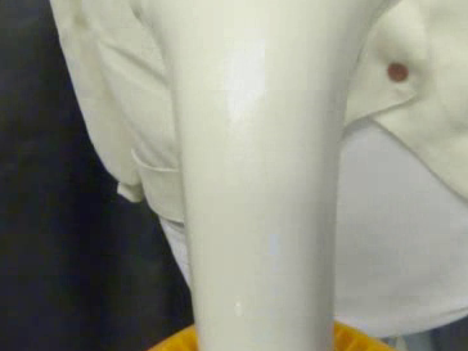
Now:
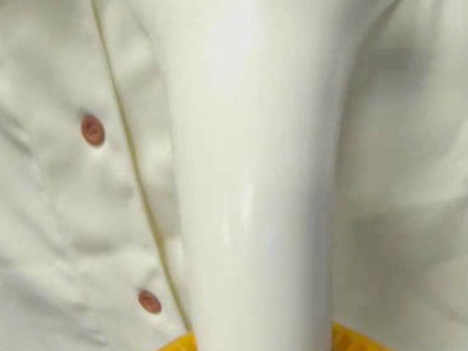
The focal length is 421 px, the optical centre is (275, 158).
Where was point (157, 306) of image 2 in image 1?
hidden
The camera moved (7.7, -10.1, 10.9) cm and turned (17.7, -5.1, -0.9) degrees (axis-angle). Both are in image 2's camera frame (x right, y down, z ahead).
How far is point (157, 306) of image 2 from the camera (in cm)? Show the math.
Same point in image 1: hidden, so can't triangulate
Depth by eye: about 19.8 cm
